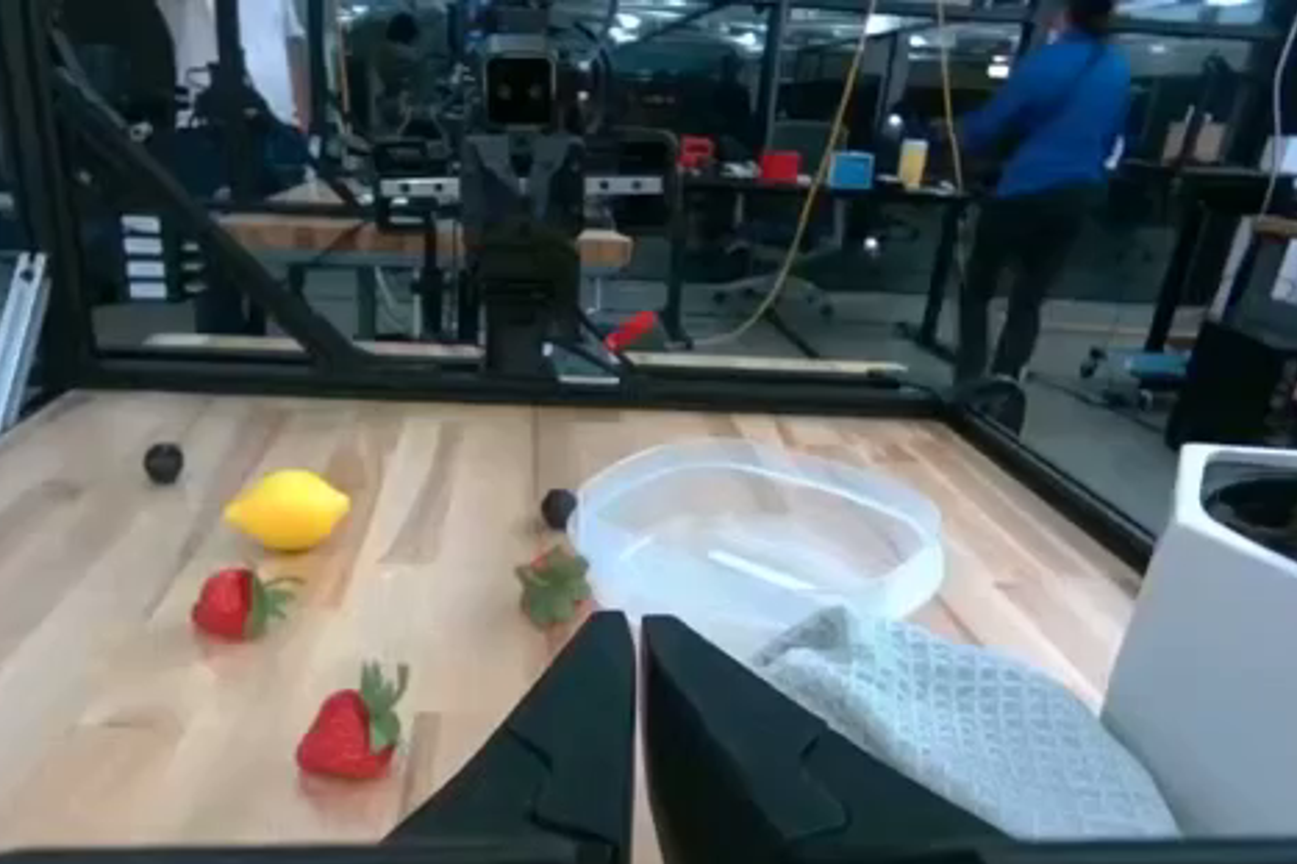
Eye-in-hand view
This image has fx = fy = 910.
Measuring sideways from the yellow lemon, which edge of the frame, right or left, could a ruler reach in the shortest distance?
left
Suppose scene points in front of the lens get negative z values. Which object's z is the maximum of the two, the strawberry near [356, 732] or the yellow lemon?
the strawberry
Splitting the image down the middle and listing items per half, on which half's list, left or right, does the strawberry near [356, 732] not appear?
right
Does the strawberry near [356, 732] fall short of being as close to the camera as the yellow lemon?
no
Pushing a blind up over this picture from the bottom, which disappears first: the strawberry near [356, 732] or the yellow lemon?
the strawberry
